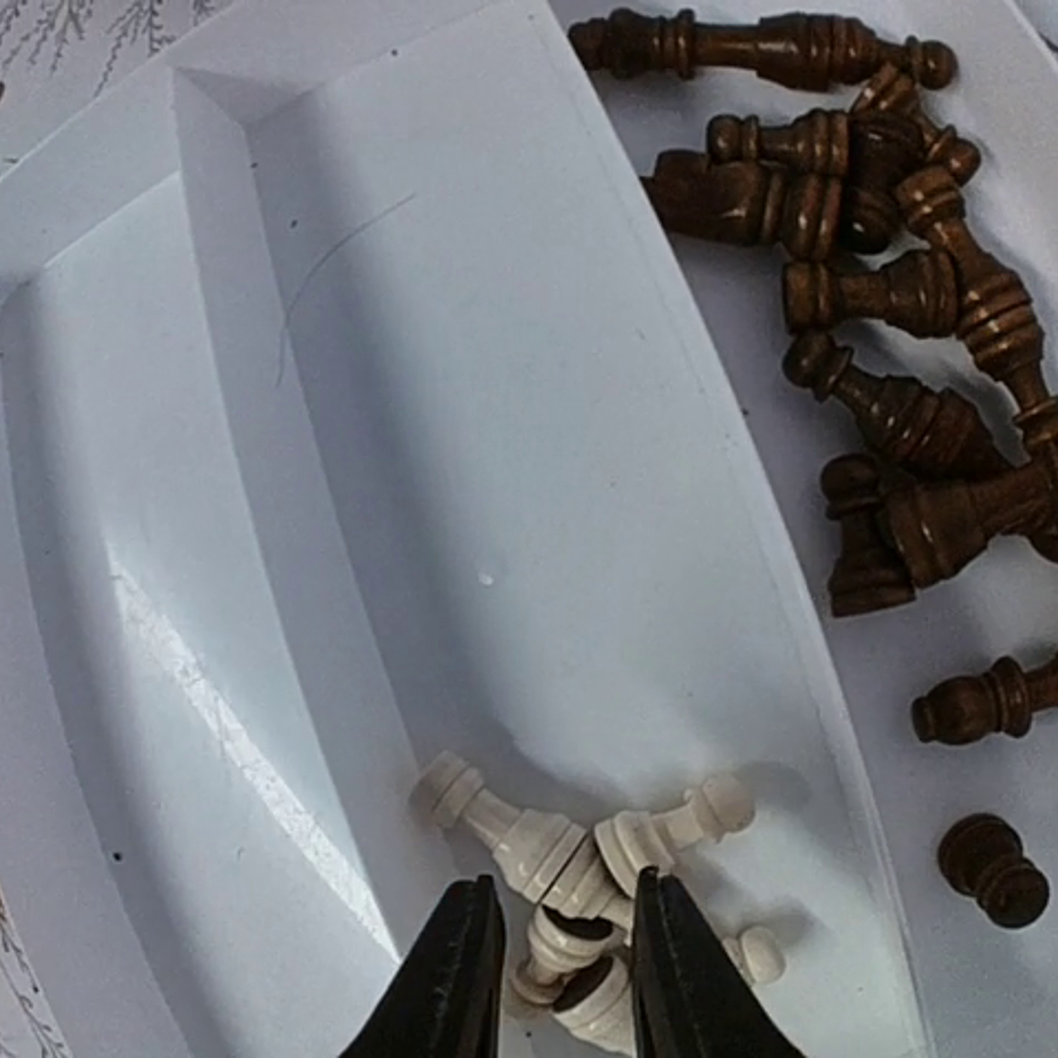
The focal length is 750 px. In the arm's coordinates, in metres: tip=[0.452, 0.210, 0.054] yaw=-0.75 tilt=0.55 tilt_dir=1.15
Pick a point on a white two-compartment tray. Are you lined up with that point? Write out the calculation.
White two-compartment tray: pixel (336, 463)
Where the gripper would land: (596, 834)
Offset right in the picture ≈ -0.054 m
Offset up in the picture ≈ 0.070 m
Picture right, in the arm's axes = (cos(yaw), sin(yaw)) = (cos(-0.75), sin(-0.75)) = (0.732, -0.682)
Picture up, in the arm's axes = (-sin(yaw), cos(yaw)) = (0.682, 0.732)
Move = offset right · picture right + offset up · picture up = -0.054 · (0.732, -0.682) + 0.070 · (0.682, 0.732) = (0.008, 0.088) m
Goal = tip + move = (0.452, 0.210) + (0.008, 0.088) = (0.460, 0.298) m
Length of the move = √(0.008² + 0.088²) = 0.088 m
Lined up (within 0.02 m)? 0.088 ≥ 0.02, so no
